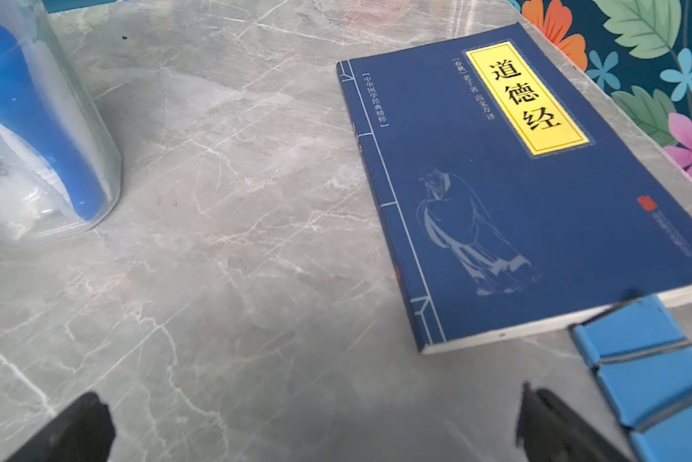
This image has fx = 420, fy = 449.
<question>Relative to my gripper, is the dark-blue book at (522,192) on the left or the right?</question>
<answer>Right, as far as I can tell.</answer>
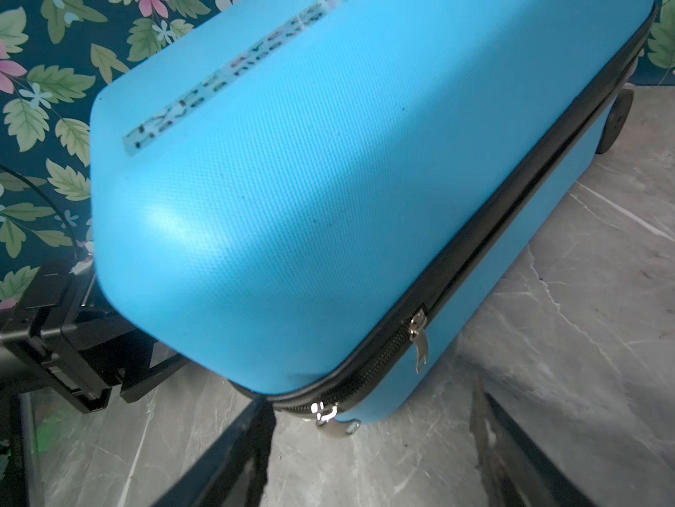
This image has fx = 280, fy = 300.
<question>Relative to my gripper, is the zipper at (451,281) on the left or the right?</question>
<answer>Right, as far as I can tell.</answer>
